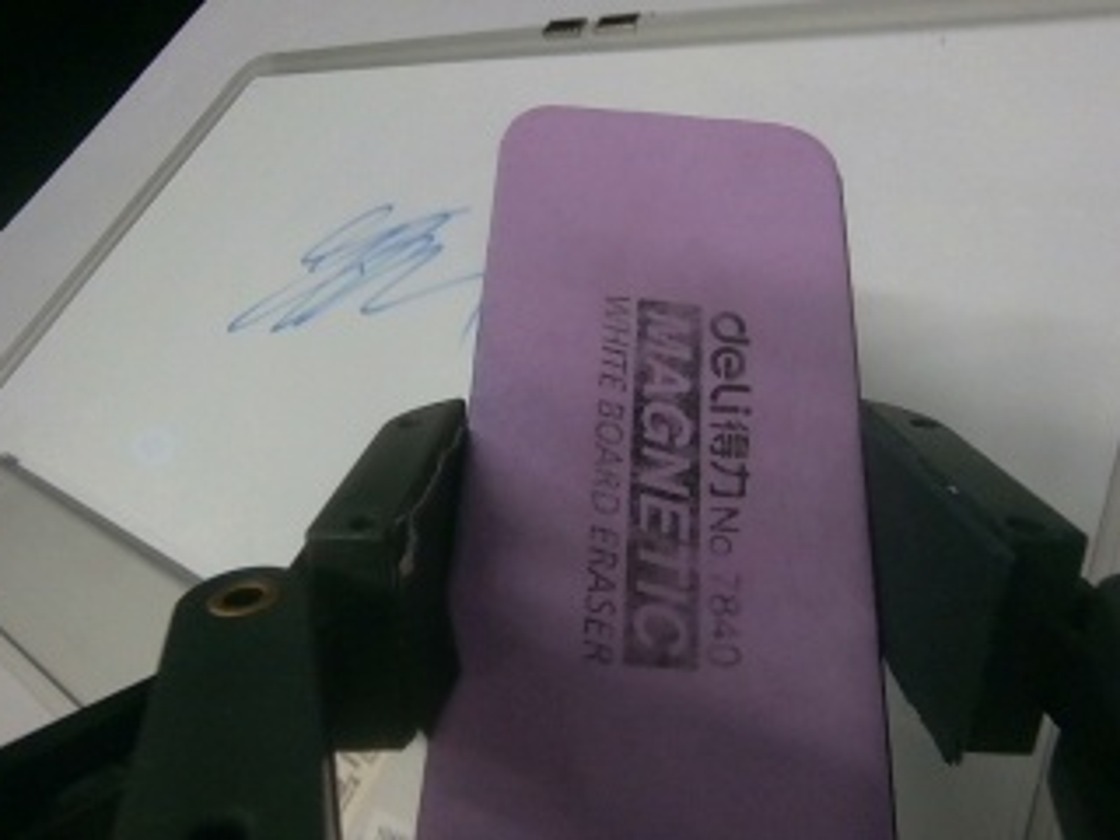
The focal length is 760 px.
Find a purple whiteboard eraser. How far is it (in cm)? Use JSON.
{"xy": [666, 712], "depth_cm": 8.1}
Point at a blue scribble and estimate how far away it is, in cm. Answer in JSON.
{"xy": [365, 260], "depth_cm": 28.3}
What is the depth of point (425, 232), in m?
0.277
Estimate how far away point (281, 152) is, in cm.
35.7
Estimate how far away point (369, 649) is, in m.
0.072
